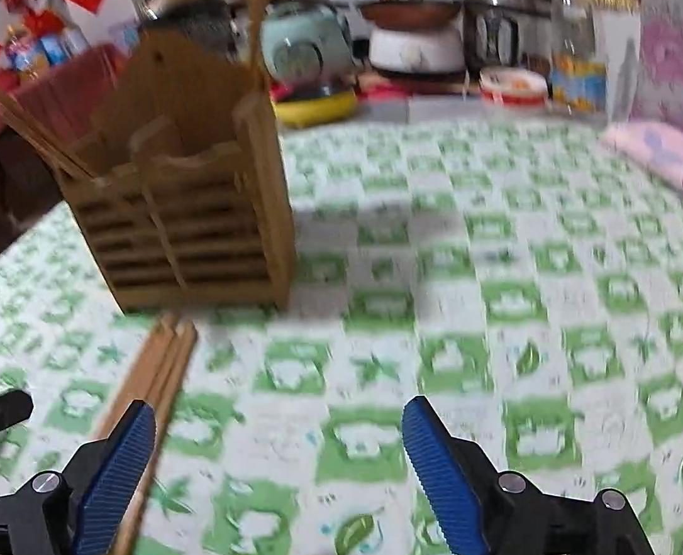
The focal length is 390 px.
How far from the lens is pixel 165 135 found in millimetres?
226

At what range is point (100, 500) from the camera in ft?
0.20

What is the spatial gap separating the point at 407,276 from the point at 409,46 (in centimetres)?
67.0

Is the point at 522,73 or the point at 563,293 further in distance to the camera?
the point at 522,73

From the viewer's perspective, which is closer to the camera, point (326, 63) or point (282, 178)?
point (282, 178)

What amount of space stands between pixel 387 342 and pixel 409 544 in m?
0.12

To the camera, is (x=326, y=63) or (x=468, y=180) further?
(x=326, y=63)

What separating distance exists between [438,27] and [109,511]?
91.2cm

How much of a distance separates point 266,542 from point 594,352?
0.696 feet

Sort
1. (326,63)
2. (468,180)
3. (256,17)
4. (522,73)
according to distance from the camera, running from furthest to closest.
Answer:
(326,63) > (522,73) > (468,180) > (256,17)

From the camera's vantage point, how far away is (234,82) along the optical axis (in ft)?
0.74

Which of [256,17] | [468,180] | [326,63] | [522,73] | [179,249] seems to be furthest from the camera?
[326,63]

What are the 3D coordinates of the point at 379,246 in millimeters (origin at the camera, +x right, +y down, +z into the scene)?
(31, -25, 310)

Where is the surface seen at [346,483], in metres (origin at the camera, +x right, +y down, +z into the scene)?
(0.005, 0.096, 0.164)

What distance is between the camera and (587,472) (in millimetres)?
146

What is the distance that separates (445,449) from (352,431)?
0.11 m

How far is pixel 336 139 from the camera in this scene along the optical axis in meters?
0.53

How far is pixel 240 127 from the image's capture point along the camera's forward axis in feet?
0.63

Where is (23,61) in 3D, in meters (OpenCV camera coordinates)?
(-1.369, -1.037, 1.101)

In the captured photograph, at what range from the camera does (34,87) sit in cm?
112.9

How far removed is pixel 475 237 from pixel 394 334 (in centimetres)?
12.4

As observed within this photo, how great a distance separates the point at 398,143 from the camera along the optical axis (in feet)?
1.62

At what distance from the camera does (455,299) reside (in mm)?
252
